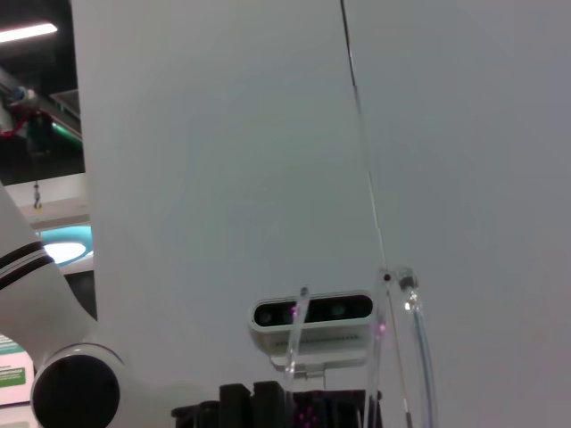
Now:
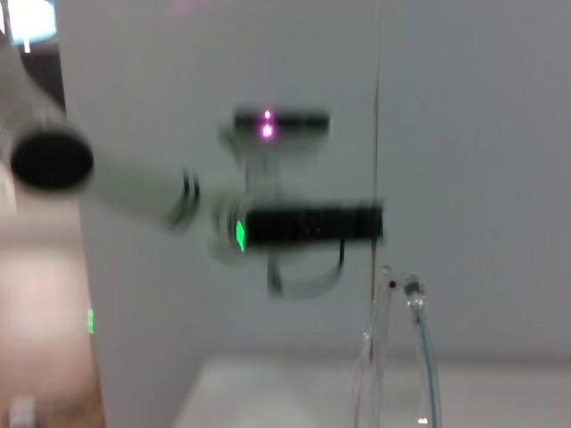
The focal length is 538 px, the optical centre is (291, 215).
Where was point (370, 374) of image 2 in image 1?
out of view
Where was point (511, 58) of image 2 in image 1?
[508, 233]
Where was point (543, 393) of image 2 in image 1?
out of view
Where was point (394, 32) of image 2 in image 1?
[395, 222]
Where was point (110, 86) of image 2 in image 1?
[139, 300]
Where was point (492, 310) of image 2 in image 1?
out of view
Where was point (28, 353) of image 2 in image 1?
out of view
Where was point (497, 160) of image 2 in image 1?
[520, 330]
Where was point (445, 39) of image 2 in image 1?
[442, 223]
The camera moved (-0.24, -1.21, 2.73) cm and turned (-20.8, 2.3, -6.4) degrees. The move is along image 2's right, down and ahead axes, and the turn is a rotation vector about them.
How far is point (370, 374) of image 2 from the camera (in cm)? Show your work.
Same point in image 1: out of view, so can't triangulate
Depth by eye ≈ 72.6 cm
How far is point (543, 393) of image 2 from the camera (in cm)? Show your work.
Same point in image 1: out of view, so can't triangulate
Depth by eye ≈ 66.9 cm
